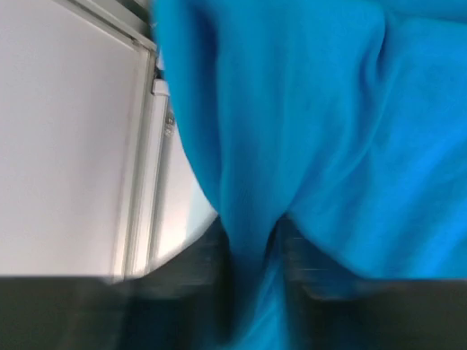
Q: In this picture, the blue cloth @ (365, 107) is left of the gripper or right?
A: Easy: right.
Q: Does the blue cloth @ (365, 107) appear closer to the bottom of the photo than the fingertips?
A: No.
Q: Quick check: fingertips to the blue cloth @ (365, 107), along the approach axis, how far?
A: About 4.8 cm, forward only.
